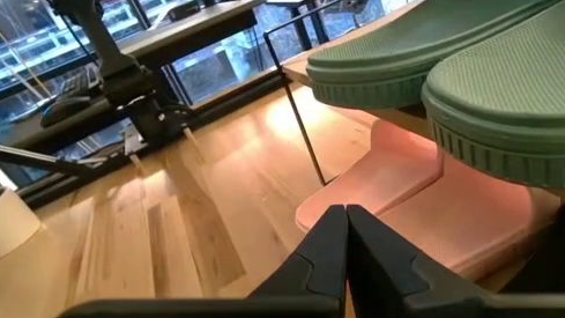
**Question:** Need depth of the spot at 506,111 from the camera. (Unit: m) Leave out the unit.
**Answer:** 0.10

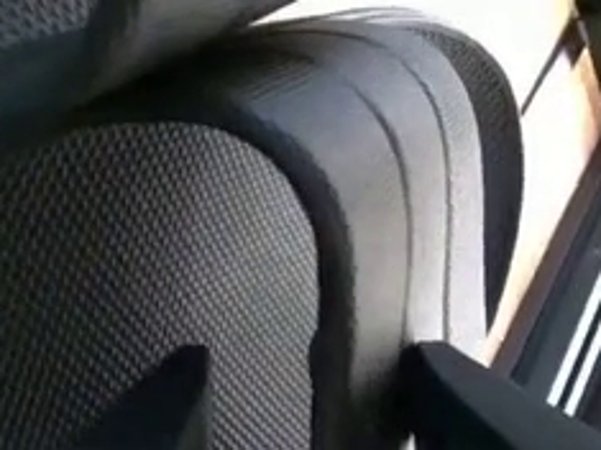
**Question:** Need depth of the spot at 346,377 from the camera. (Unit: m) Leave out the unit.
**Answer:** 0.09

